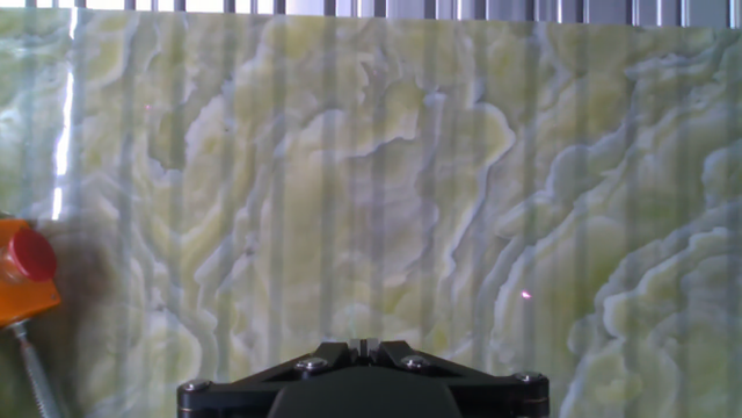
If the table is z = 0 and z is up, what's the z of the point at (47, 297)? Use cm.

2 centimeters.

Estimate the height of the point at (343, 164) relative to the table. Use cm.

0 centimeters.

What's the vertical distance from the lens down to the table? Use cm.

40 centimeters.

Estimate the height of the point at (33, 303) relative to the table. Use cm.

3 centimeters.

